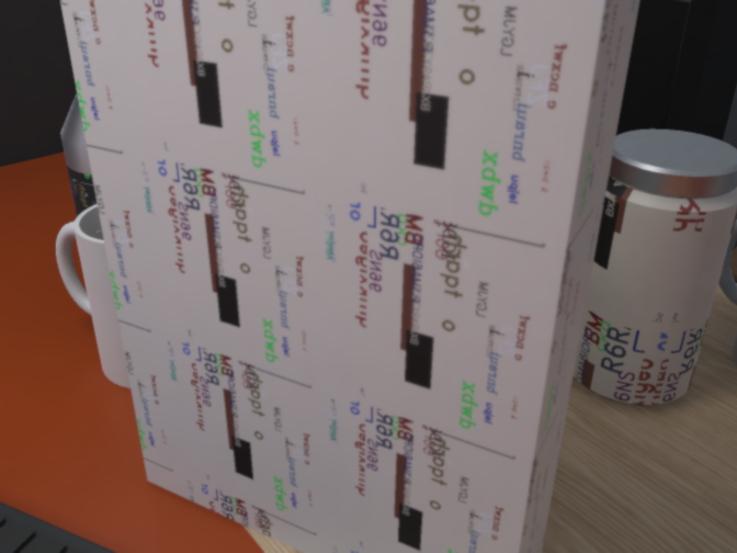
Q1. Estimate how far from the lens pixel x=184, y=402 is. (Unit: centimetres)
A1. Roughly 35 centimeters from the viewpoint.

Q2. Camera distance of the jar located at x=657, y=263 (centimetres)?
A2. About 41 centimeters.

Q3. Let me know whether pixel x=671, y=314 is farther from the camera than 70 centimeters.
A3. No.

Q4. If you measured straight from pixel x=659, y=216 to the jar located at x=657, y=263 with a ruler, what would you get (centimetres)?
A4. ~3 centimeters

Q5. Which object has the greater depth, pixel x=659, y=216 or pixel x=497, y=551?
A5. Pixel x=659, y=216.

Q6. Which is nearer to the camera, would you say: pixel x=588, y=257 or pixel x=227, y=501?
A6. pixel x=588, y=257

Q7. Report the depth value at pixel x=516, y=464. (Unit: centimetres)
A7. The depth is 27 centimeters.

